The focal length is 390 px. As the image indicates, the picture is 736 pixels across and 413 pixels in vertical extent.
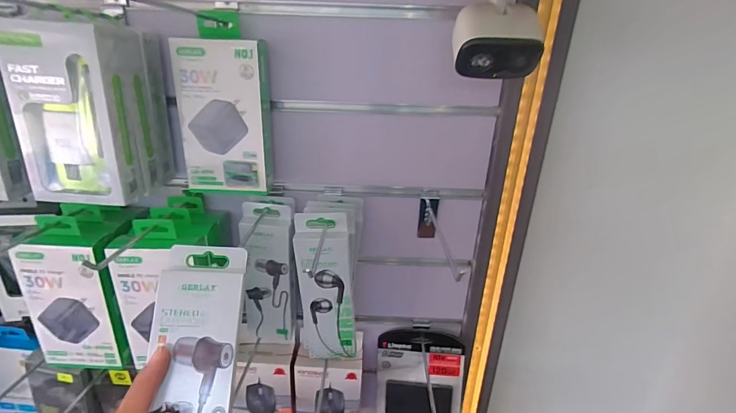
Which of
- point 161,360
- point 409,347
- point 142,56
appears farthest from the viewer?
point 409,347

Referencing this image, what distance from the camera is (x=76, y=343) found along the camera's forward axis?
0.454 m

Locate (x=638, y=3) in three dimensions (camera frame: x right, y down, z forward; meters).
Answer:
(0.400, -0.301, 0.583)

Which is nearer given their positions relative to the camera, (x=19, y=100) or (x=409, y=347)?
(x=19, y=100)

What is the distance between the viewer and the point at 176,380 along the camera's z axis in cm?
27.5

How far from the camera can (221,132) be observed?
420mm

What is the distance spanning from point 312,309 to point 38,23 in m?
0.375

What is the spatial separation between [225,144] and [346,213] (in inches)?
6.02

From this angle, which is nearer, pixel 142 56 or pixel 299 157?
pixel 142 56

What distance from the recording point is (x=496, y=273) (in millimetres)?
551

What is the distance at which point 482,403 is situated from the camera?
0.627 m

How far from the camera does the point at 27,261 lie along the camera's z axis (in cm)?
41.3

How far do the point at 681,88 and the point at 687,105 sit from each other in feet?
0.086

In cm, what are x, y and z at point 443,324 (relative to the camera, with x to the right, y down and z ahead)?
(11.1, 17.6, 58.1)

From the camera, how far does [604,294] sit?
664mm

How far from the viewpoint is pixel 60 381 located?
0.521 meters

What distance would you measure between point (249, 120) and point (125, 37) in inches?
5.26

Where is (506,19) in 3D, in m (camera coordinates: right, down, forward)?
(0.117, -0.159, 0.334)

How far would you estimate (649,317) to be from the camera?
1.931ft

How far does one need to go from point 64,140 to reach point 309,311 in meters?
0.309

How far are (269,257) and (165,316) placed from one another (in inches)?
7.94

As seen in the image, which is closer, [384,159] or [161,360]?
[161,360]

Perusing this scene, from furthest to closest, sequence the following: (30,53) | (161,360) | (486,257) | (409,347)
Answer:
1. (409,347)
2. (486,257)
3. (30,53)
4. (161,360)
